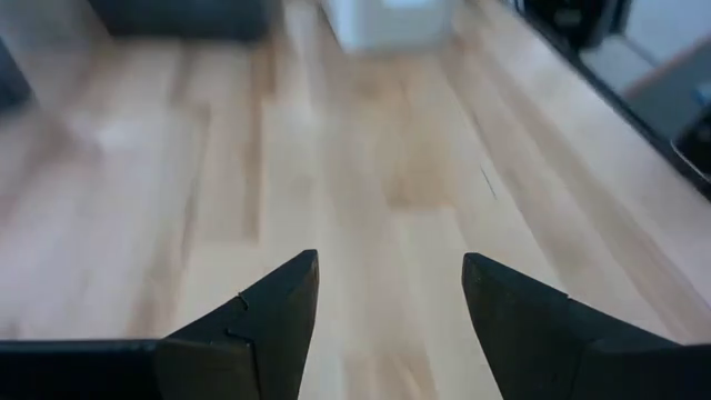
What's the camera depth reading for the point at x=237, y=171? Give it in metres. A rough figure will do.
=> 0.27
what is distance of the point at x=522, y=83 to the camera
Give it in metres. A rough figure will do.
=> 0.35
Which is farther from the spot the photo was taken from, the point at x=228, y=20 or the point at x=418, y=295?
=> point at x=228, y=20
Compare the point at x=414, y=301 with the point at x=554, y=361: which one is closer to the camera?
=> point at x=554, y=361
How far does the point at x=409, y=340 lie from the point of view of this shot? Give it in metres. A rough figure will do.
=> 0.19
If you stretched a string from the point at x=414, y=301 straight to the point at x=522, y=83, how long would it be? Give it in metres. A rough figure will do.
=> 0.26
